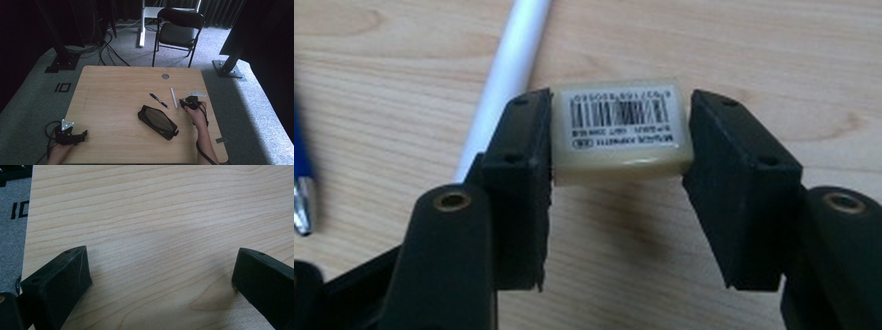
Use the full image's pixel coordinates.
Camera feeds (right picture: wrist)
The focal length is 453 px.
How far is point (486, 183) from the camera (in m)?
0.071
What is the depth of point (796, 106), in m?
0.143
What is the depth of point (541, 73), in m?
0.153
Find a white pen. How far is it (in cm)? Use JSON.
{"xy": [525, 31], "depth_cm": 15.0}
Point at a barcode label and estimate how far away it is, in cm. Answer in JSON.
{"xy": [625, 129], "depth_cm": 8.8}
